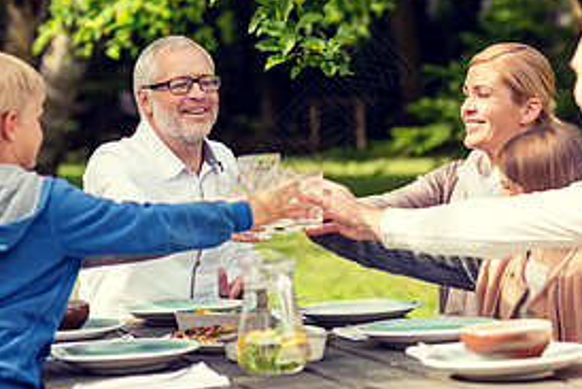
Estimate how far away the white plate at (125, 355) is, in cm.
292.2
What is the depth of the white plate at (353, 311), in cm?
363.7
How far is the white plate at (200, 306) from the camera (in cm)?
379.0
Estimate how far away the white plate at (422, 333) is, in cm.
318.6
